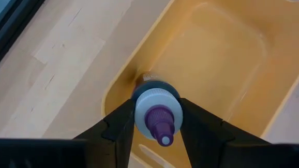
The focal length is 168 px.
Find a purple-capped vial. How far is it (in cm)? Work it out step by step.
Position in the image: (157, 113)
Edges: (146, 125), (173, 125)
Size in pixels = 173 - 146 = 27 px
Physical size ~ 1.4 cm
Distance from the camera = focal length * physical size / size in pixels = 168 * 1.4 / 27 = 8.7 cm
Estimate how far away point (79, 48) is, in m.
0.211
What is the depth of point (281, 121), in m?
0.204
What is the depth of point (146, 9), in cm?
21.7
